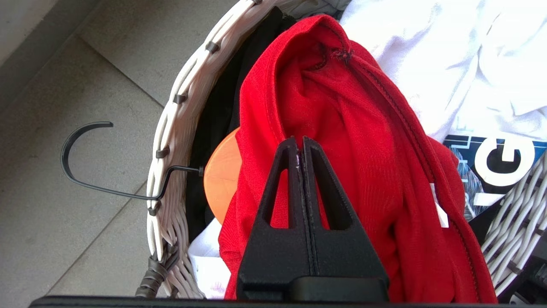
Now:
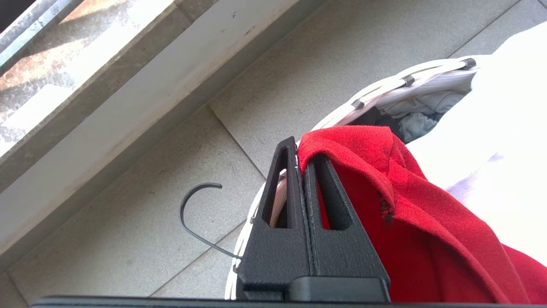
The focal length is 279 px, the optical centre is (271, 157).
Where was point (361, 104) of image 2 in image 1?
[260, 0]
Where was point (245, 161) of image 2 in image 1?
[145, 100]
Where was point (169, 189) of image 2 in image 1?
[55, 148]
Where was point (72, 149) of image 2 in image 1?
out of view
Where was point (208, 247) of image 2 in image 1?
[126, 200]
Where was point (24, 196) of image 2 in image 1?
out of view
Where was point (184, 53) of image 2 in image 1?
out of view
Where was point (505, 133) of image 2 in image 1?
[402, 18]
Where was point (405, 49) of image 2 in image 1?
out of view
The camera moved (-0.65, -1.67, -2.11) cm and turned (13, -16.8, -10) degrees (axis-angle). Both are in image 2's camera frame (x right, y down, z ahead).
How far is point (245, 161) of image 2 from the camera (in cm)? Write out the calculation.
In image 1: (145, 100)
Lens distortion: small
Corrected for the turn = (145, 100) rotated by (-13, 16.8, 10) degrees = (241, 154)
Disparity in y = 154 − 161 = -7 px, too small to triangulate
Depth by eye ≈ 58.7 cm
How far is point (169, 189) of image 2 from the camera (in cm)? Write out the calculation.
In image 1: (55, 148)
Lens distortion: small
Corrected for the turn = (55, 148) rotated by (-13, 16.8, 10) degrees = (162, 183)
Disparity in x = 162 − 169 = -7 px, too small to triangulate
Depth by eye ≈ 59.9 cm
